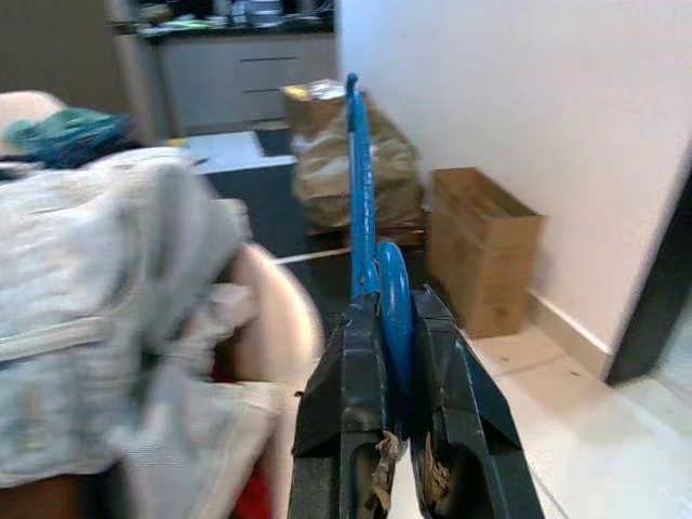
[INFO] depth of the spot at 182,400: 23 cm.
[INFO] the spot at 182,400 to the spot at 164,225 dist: 9 cm.
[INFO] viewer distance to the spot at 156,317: 23 cm.
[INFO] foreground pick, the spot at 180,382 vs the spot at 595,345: The spot at 180,382.
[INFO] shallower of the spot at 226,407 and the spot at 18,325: The spot at 18,325.
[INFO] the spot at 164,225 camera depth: 24 cm.
